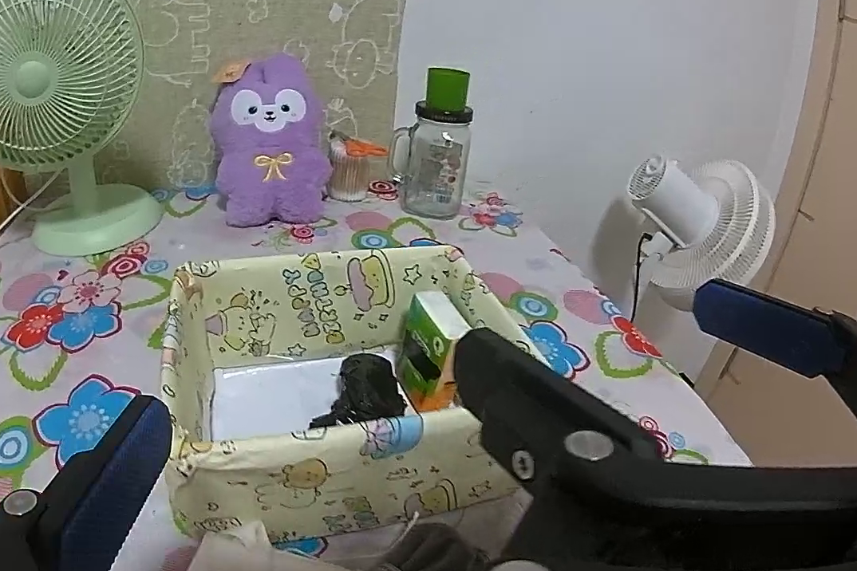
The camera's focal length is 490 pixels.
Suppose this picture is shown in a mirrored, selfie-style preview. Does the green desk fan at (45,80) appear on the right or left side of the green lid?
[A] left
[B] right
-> [B] right
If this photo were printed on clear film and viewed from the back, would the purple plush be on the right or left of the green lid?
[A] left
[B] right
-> [B] right
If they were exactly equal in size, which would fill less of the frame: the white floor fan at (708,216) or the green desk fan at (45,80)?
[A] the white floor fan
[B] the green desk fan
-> [A] the white floor fan
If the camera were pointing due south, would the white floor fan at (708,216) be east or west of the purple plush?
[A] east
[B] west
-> [B] west
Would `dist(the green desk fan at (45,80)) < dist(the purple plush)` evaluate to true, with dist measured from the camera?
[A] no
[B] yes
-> [B] yes
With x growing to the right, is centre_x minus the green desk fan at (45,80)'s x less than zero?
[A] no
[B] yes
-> [A] no
